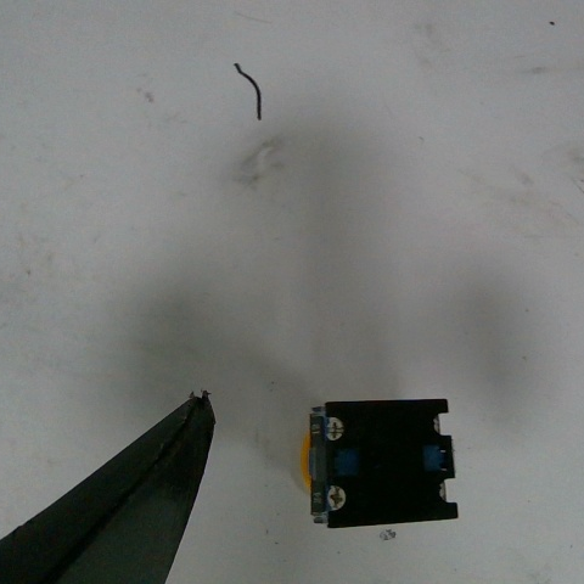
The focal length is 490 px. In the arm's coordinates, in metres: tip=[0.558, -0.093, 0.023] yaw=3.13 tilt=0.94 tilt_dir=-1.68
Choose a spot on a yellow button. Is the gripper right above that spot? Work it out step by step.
Yellow button: pixel (383, 464)
Spot straight below the gripper: (382, 417)
Offset right in the image ≈ 0.000 m
Offset up in the image ≈ -0.011 m
Image right, in the arm's axes = (cos(yaw), sin(yaw)) = (cos(3.13), sin(3.13)) = (-1.000, 0.012)
Image up, in the arm's axes = (-sin(yaw), cos(yaw)) = (-0.012, -1.000)
Move = offset right * image right + offset up * image up = 0.000 * (-1.000, 0.012) + (-0.011) * (-0.012, -1.000) = (0.000, 0.011) m
Target = tip + move = (0.558, -0.093) + (0.000, 0.011) = (0.558, -0.082) m
Length of the move = sqrt(0.000^2 + 0.011^2) = 0.011 m
Lined up (within 0.02 m)? 0.011 < 0.02, so yes
